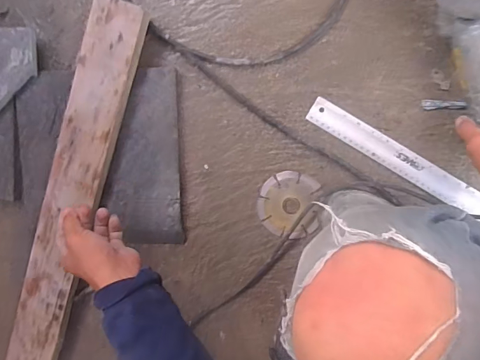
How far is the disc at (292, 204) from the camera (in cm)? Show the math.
Edge pixels: (294, 171), (294, 238)
True size ≈ 10.7 cm
Size in the image = 238 - 171 = 67 px
Focal length ≈ 390 px
Depth = focal length · true size / size in the image = 390 · 10.7 / 67 = 62.3 cm
